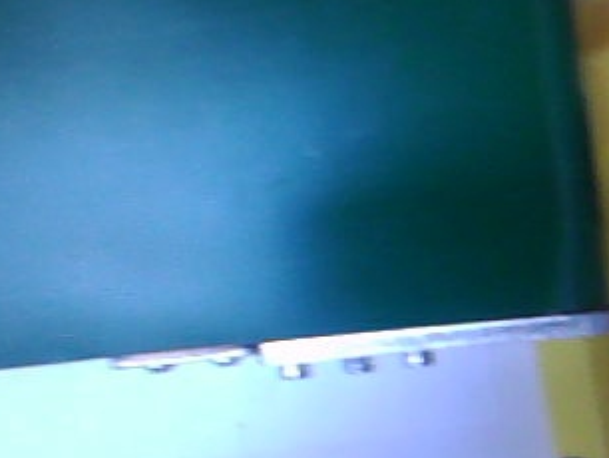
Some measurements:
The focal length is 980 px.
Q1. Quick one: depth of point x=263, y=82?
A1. 21.5 centimeters

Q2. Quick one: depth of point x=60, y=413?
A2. 29.2 centimeters

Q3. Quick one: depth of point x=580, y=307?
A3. 21.0 centimeters

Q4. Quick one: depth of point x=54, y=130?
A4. 21.8 centimeters

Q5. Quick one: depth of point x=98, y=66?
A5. 21.7 centimeters

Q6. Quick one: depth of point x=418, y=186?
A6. 21.2 centimeters

